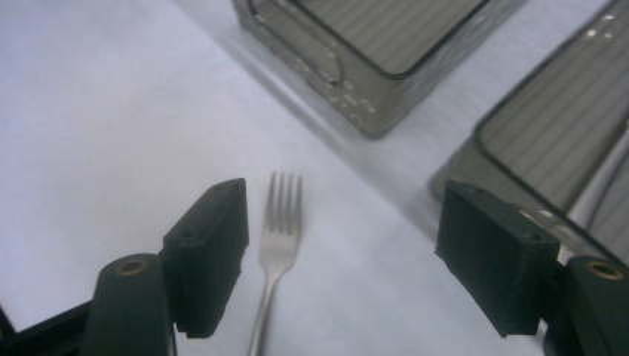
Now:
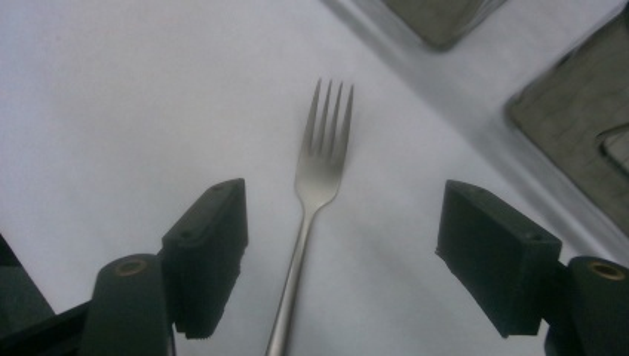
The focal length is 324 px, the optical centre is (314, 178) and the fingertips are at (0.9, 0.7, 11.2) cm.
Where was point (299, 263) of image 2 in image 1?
[263, 323]
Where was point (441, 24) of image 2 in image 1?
[370, 122]
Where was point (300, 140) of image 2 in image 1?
[263, 218]
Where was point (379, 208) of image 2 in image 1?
[330, 273]
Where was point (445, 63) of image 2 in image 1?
[380, 148]
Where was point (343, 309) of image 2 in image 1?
out of view
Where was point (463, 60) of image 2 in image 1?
[394, 145]
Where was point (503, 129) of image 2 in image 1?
[429, 200]
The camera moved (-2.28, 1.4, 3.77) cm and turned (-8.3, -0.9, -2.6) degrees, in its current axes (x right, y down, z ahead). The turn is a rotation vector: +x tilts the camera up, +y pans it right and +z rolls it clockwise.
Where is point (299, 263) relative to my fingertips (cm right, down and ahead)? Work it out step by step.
Same point in image 1: (263, 323)
Lens distortion: small
Corrected for the turn = (263, 323) rotated by (8.3, 0.9, 2.6) degrees = (266, 267)
Parallax in x = 266 - 299 = -33 px
Pixels from centre = 266 - 314 = -48 px
Depth = (focal length * move right - pixels from centre * move ahead) / parallax = (324 * (-2.28) - (-48) * 3.77) / (-33) = (-738.72 - (-180.96)) / (-33) = -557.76 / (-33) = 16.9 cm
Right of the camera = (x - centre x) * depth / focal length = (299 - 314) * 16.9 / 324 = -0.8 cm
Down from the camera = (y - centre y) * depth / focal length = (263 - 178) * 16.9 / 324 = 4.4 cm
Offset = (right, down, depth) - fingertips = (-0.8, 4.4, 16.9) - (0.9, 0.7, 11.2) = (-1.7, 3.7, 5.7) cm
Between the fingers? no
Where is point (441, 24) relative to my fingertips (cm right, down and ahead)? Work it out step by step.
Same point in image 1: (370, 122)
Lens distortion: small
Corrected for the turn = (370, 122) rotated by (8.3, 0.9, 2.6) degrees = (381, 75)
Parallax in x = 381 - 441 = -60 px
Pixels from centre = 381 - 314 = 67 px
Depth = (focal length * move right - pixels from centre * move ahead) / parallax = (324 * (-2.28) - 67 * 3.77) / (-60) = (-738.72 - 252.59) / (-60) = -991.31 / (-60) = 16.5 cm
Right of the camera = (x - centre x) * depth / focal length = (441 - 314) * 16.5 / 324 = 6.5 cm
Down from the camera = (y - centre y) * depth / focal length = (24 - 178) * 16.5 / 324 = -7.8 cm
Offset = (right, down, depth) - fingertips = (6.5, -7.8, 16.5) - (0.9, 0.7, 11.2) = (5.6, -8.5, 5.3) cm
Between the fingers? no
